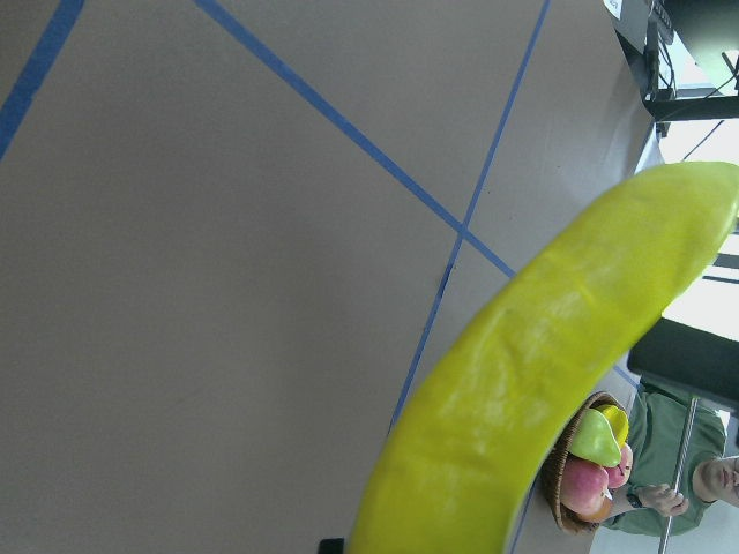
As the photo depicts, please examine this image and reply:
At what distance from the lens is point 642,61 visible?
3.252 feet

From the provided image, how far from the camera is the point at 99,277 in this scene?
30.8 centimetres

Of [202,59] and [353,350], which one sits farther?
[353,350]

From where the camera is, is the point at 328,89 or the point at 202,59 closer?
the point at 202,59

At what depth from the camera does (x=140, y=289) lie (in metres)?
0.33

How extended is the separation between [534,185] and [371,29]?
32.1 cm

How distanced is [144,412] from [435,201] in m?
0.32

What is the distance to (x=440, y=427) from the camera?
15.5 cm

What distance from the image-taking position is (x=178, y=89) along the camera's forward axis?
323 mm

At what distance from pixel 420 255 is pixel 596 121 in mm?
415

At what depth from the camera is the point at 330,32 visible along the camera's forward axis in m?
0.40

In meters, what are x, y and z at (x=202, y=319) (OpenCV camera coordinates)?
(-0.112, 0.027, 0.360)

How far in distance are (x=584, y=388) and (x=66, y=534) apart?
316mm

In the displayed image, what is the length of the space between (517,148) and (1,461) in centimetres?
55.6

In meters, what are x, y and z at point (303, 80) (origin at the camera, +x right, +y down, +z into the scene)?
(-0.048, -0.144, 0.387)

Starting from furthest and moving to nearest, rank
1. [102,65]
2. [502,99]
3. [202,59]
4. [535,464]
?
1. [502,99]
2. [202,59]
3. [102,65]
4. [535,464]

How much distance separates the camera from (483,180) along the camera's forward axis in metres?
0.58

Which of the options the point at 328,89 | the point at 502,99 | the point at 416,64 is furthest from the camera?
the point at 502,99

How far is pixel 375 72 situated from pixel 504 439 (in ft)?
1.18

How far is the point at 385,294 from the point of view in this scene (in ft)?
1.61

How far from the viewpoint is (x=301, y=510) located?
0.46 meters

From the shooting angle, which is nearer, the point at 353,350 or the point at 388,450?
the point at 388,450

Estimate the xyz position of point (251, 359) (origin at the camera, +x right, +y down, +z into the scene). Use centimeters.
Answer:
(-8.7, 5.9, 39.5)
